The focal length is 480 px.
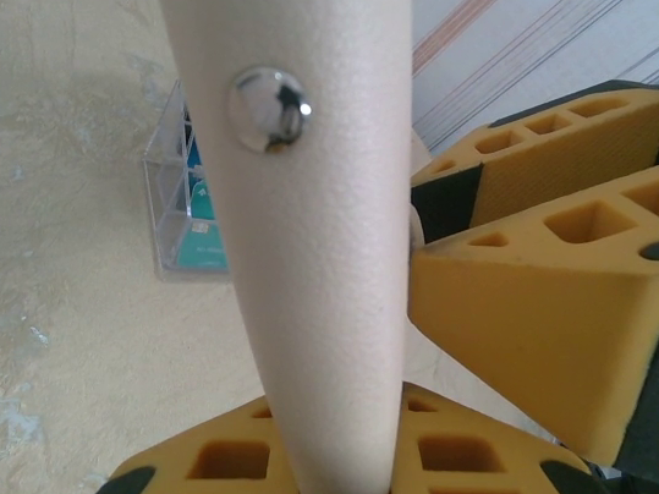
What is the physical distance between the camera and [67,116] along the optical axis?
316 millimetres

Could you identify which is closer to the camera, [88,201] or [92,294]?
[92,294]

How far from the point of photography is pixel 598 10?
565 millimetres

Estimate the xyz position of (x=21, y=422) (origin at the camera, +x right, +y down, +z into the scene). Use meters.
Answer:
(-0.142, 0.081, 0.223)

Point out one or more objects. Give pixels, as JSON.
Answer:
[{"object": "teal credit card", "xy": [204, 204]}]

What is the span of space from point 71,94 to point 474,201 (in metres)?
0.320

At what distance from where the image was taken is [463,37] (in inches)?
25.93

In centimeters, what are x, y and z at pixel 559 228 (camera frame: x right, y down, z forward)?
(3.8, -0.3, 7.7)

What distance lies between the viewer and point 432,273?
0.265 ft

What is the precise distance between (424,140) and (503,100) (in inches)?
5.12

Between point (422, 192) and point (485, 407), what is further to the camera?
point (485, 407)

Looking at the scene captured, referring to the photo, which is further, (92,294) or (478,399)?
(478,399)

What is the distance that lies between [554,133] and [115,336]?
0.248 metres

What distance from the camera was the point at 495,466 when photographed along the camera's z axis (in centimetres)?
6.4

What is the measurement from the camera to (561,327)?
6.8 centimetres

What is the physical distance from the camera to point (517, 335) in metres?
0.073

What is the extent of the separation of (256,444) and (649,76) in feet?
2.208

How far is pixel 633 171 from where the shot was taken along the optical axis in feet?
0.344
